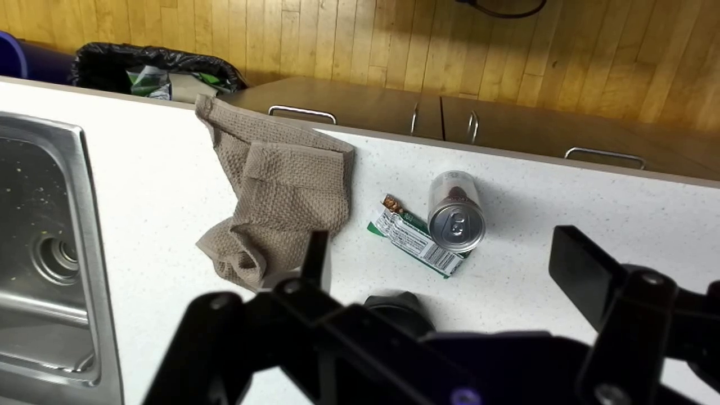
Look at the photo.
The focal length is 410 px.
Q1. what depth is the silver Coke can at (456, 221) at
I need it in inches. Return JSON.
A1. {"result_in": 15.8}

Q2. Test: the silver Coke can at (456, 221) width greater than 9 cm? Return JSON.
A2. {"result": false}

